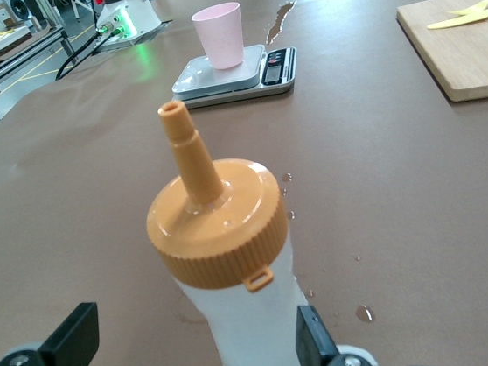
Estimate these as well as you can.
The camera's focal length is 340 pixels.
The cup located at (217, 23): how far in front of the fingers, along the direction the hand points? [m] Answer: 0.364m forward.
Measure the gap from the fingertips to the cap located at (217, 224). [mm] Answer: Looks like 70mm.
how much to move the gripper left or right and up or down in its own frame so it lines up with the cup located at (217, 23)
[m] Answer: It's 0.006m right and 0.263m up.
